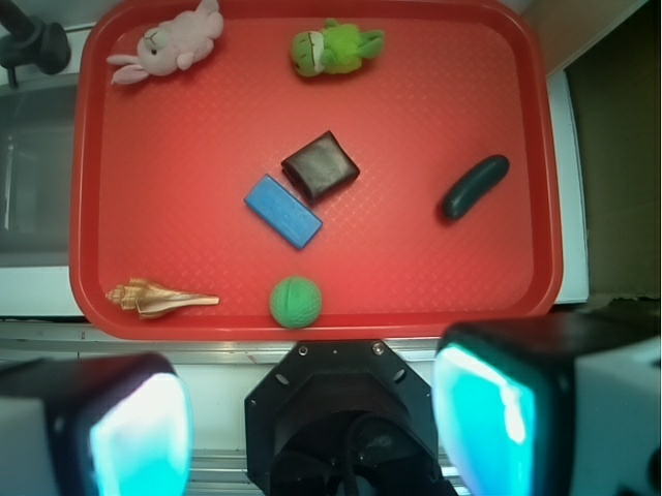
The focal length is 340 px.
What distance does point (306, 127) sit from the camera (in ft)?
0.958

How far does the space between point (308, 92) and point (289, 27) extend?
6.5 centimetres

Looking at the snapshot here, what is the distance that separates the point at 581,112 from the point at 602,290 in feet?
0.545

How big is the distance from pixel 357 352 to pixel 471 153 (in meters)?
0.198

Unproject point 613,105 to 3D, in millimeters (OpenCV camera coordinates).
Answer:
(255, -125, 262)

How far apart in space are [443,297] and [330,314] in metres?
0.097

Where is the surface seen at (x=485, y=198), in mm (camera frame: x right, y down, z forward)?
(149, -47, 292)

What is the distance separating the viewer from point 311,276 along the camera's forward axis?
0.285 m

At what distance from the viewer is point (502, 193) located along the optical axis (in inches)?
11.52

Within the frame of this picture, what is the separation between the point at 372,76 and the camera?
296 mm

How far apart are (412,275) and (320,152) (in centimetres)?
12.6

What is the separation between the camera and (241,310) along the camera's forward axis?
0.283 metres

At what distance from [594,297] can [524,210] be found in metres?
0.103

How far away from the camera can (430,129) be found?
0.966 ft

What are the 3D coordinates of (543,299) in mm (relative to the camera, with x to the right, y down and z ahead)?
(191, 39, 275)

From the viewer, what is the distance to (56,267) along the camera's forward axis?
28.3 cm

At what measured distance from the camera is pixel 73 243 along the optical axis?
270mm

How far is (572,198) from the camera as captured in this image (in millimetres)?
297
